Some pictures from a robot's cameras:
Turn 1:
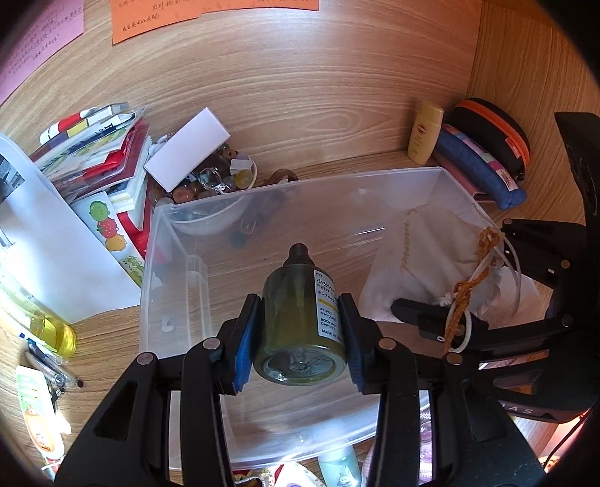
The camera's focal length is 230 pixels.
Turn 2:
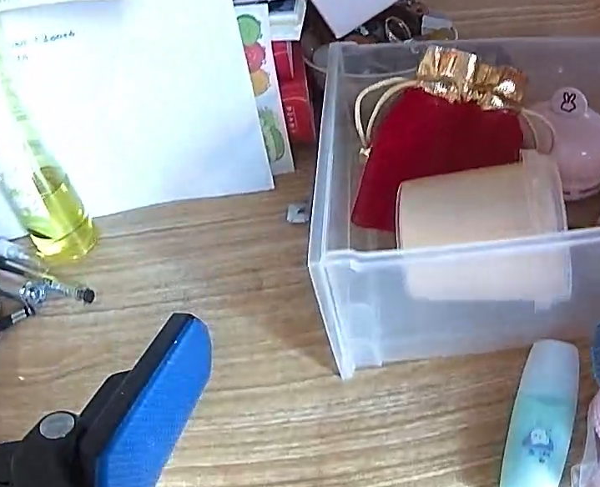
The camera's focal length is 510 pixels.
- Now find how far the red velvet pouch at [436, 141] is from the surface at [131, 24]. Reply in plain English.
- approx 16.6 cm
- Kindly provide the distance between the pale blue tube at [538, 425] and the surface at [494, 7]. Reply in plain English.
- Around 32.8 cm, point to point.
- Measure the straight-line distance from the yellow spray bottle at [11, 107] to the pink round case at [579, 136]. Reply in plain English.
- I get 30.1 cm.
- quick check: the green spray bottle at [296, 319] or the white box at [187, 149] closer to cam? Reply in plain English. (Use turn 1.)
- It looks like the green spray bottle is nearer.
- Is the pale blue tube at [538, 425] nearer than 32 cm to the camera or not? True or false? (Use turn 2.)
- True
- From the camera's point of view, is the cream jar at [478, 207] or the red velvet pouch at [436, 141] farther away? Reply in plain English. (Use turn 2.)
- The red velvet pouch is further.
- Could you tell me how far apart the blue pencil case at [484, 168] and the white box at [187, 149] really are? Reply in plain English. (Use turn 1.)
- About 35.2 cm apart.
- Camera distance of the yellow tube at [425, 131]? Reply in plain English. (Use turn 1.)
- The depth is 27.5 cm.
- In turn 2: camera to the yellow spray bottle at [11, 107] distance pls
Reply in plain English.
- It's 23.4 cm away.
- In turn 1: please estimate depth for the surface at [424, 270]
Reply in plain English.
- Its depth is about 11.8 cm.
